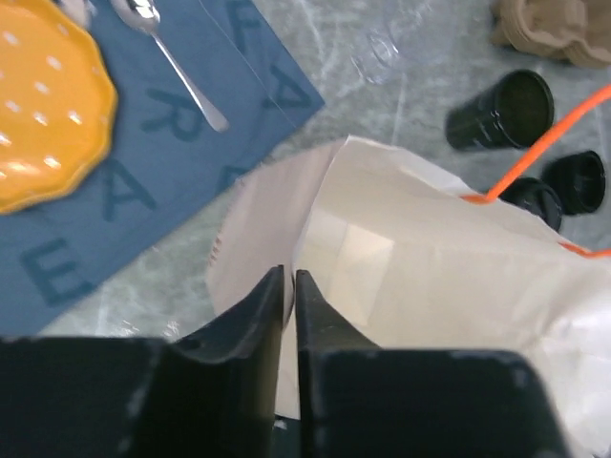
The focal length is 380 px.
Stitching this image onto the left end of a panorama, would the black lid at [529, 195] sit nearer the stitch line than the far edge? Yes
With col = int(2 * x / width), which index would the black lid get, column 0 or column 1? Column 1
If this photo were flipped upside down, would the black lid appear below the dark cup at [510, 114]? No
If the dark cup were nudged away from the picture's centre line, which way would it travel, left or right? Right
